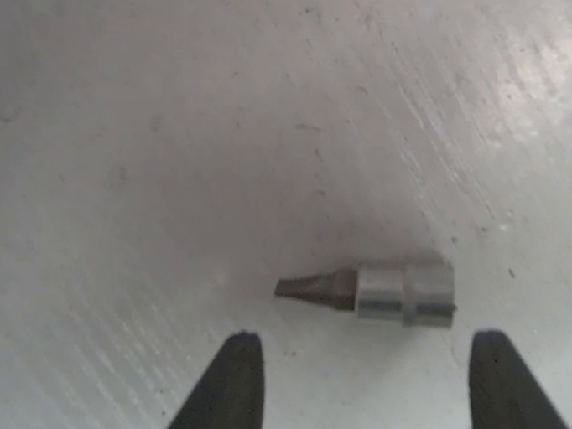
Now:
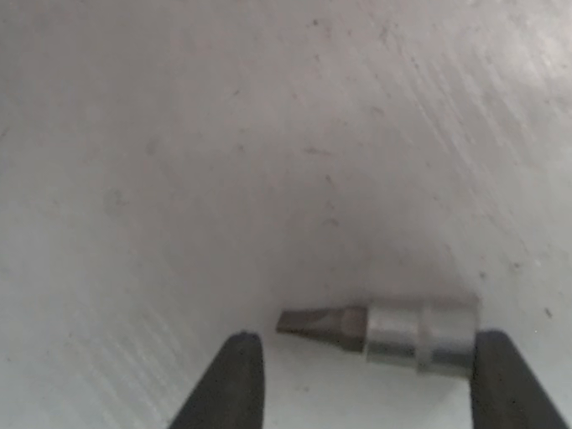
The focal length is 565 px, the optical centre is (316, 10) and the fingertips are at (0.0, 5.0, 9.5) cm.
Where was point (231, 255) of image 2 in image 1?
[227, 225]
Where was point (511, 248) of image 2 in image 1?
[478, 214]
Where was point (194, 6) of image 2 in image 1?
out of view
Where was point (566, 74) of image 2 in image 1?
[524, 56]
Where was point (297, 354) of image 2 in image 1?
[287, 320]
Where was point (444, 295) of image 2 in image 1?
[421, 257]
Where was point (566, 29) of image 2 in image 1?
[524, 17]
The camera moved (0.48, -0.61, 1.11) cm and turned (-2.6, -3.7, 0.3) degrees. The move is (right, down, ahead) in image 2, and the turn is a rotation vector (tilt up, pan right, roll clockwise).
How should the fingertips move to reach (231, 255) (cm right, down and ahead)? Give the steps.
Match in image 1: (227, 225)
Lens distortion: small
Without the rotation = (227, 225) rotated by (2.6, 3.7, -0.3) degrees = (266, 195)
Shift in y = 195 − 255 = -60 px
Pixels from centre = 195 − 10 = 185 px
Depth = (focal length × move down − pixels from centre × move ahead) / shift = (565 × (-0.61) − 185 × 1.11) / (-60) = (-344.65 − 205.35) / (-60) = -550 / (-60) = 9.2 cm
Right of the camera ≈ -1.4 cm
Down from the camera ≈ 3.7 cm
From the fingertips = (right, down, depth) − fingertips = (-1.4, 3.7, 9.2) − (0.0, 5.0, 9.5) = (-1.4, -1.3, -0.3) cm
Would closing now pinch that exact spot? maybe
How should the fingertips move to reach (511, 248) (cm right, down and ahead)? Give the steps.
Match in image 1: (478, 214)
Lens distortion: small
Without the rotation = (478, 214) rotated by (2.6, 3.7, -0.3) degrees = (516, 188)
Shift in y = 188 − 248 = -60 px
Pixels from centre = 188 − 10 = 178 px
Depth = (focal length × move down − pixels from centre × move ahead) / shift = (565 × (-0.61) − 178 × 1.11) / (-60) = (-344.65 − 197.58) / (-60) = -542.23 / (-60) = 9.0 cm
Right of the camera ≈ 3.1 cm
Down from the camera ≈ 3.6 cm
From the fingertips = (right, down, depth) − fingertips = (3.1, 3.6, 9.0) − (0.0, 5.0, 9.5) = (3.1, -1.4, -0.5) cm
Would closing now pinch that exact spot? maybe
